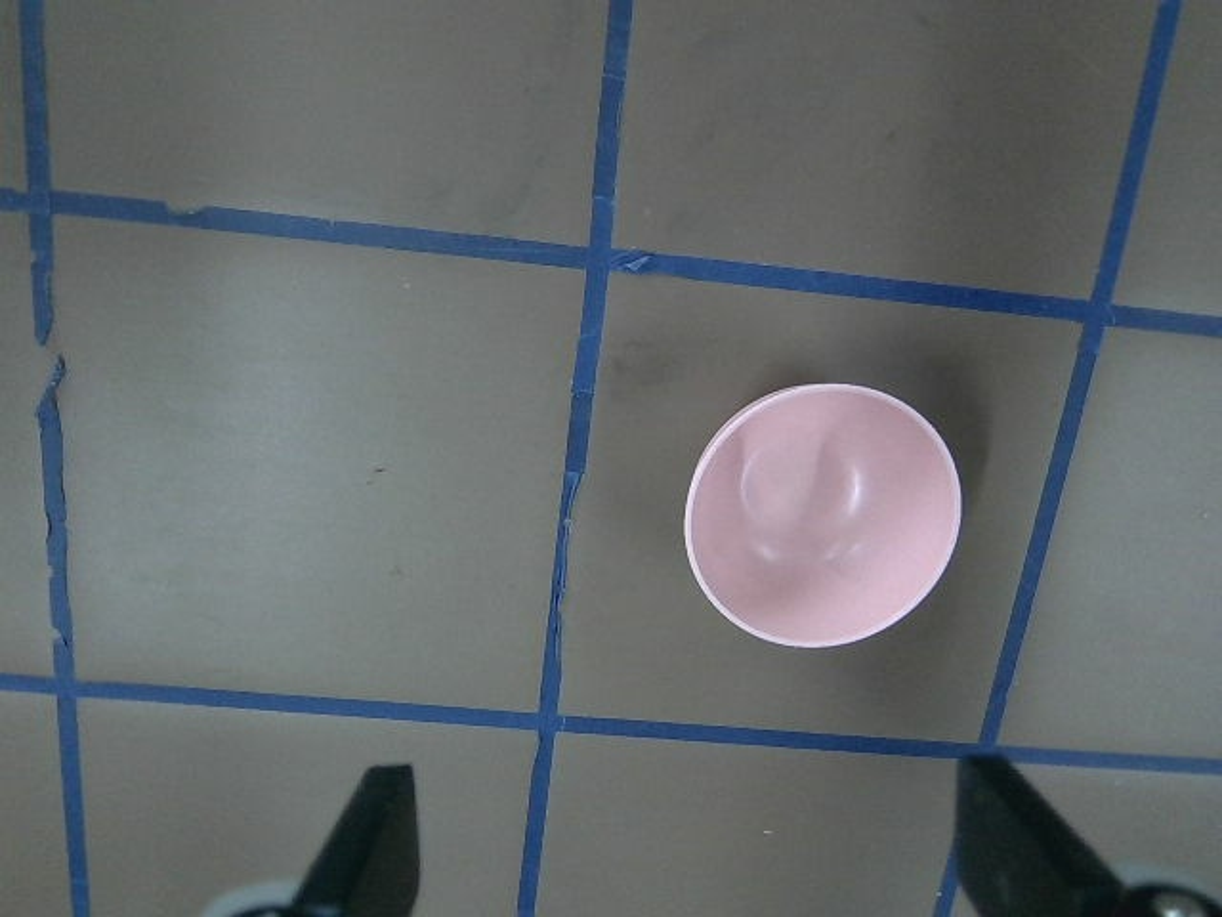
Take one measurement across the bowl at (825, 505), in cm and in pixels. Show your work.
Physical span ≈ 11.7 cm
Edges: (822, 384), (822, 646)
Span in pixels = 646 - 384 = 262 px
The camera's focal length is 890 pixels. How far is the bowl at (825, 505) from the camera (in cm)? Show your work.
Distance from the camera = focal length × physical span / span in pixels = 890 × 11.7 / 262 = 39.7 cm
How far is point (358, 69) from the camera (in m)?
0.372
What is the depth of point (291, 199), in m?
0.385
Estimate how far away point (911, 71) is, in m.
0.382
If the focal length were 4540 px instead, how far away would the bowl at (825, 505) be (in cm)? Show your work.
Distance from the camera = focal length × physical span / span in pixels = 4540 × 11.7 / 262 = 202.7 cm
